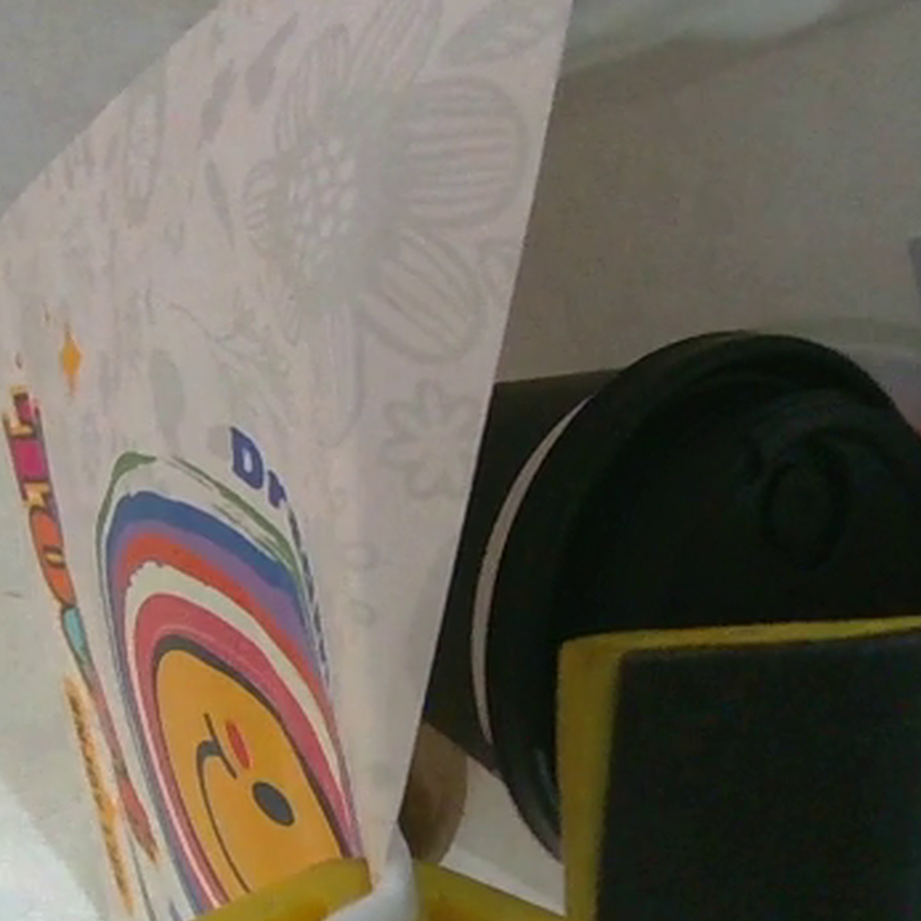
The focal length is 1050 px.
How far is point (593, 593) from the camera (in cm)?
13.8
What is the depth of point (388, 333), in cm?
8.9
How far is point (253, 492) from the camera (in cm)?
12.4
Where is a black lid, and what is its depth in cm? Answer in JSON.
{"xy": [739, 481], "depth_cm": 13.6}
